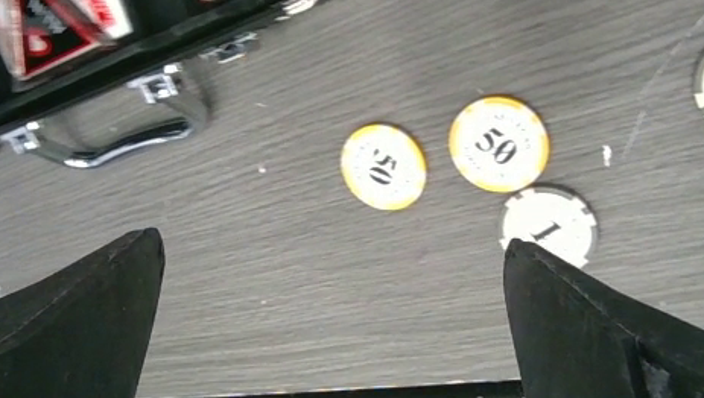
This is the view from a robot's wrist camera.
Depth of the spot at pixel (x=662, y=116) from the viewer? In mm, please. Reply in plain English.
237mm from the camera.
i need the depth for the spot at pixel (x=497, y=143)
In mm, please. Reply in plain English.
Somewhere near 266mm.
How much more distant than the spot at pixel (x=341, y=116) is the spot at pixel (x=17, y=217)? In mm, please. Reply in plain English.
That's about 131mm.
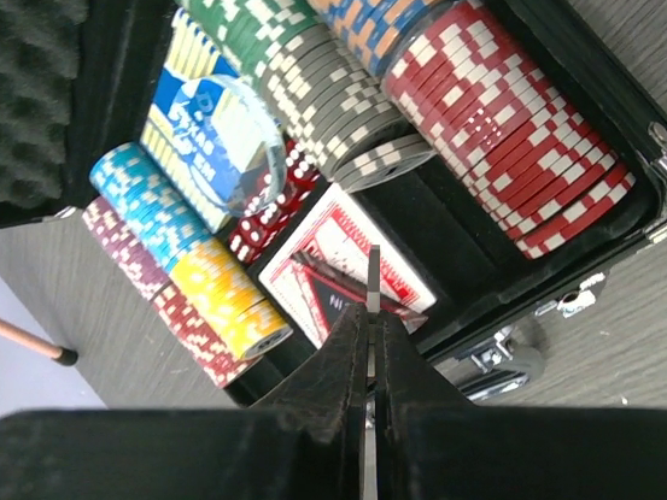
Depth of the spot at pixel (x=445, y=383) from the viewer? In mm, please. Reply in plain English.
91mm from the camera.
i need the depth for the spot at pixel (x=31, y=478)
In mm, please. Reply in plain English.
Somewhere near 33mm.
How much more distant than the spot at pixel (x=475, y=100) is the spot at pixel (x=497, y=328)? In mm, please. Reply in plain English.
That's about 42mm.
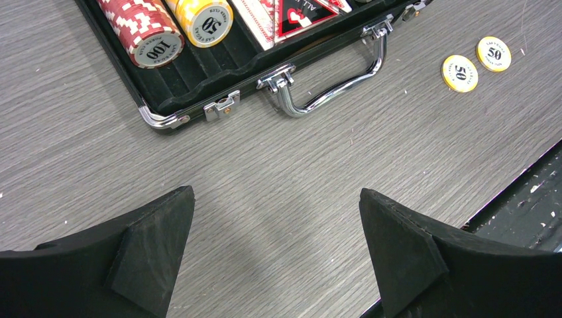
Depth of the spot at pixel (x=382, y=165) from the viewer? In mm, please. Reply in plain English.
249mm from the camera.
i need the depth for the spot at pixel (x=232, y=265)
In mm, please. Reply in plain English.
Somewhere near 210mm.
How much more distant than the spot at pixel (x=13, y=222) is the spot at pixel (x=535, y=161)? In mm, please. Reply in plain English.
That's about 91mm.
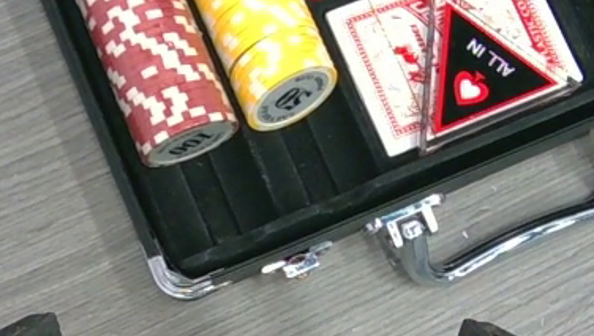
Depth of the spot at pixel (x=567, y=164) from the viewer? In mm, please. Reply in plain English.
311mm from the camera.
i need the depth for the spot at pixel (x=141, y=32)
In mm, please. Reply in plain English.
Somewhere near 253mm.
